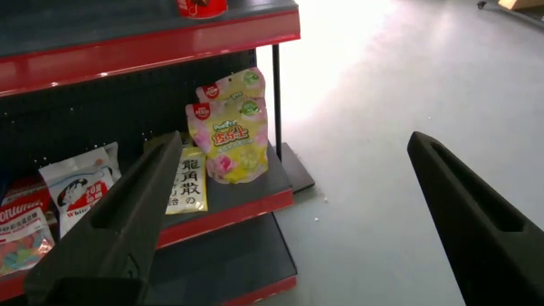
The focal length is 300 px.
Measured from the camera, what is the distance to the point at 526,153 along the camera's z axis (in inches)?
59.80

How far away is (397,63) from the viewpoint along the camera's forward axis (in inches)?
81.32

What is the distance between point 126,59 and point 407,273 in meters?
1.155

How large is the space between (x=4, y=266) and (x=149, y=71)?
497 mm

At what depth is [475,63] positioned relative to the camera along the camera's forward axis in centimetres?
208.7

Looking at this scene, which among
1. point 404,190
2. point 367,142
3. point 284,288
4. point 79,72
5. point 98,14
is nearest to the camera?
point 79,72

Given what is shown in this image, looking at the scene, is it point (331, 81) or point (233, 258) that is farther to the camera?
point (331, 81)

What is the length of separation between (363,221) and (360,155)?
37.4 centimetres

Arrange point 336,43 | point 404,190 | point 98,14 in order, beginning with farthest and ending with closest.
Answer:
1. point 336,43
2. point 404,190
3. point 98,14

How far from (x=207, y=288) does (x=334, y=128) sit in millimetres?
1035

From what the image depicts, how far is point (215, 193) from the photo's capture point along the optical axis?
2.308 ft

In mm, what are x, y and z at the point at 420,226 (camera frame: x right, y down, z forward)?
(616, 306, 1238)

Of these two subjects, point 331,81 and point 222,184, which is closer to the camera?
point 222,184

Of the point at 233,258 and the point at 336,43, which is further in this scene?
the point at 336,43

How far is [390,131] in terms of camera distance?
5.313ft

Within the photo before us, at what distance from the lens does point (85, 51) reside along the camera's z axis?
346 millimetres

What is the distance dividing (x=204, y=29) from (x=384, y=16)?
2.590 meters

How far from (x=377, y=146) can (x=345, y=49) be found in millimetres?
967

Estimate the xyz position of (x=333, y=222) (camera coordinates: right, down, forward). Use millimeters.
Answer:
(259, 288, 1246)

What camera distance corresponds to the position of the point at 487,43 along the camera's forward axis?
2276 millimetres

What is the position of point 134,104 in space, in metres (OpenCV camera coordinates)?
(-0.348, -0.123, 0.762)

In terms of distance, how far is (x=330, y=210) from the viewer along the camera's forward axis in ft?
4.207

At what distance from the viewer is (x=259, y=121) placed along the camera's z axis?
64.0cm
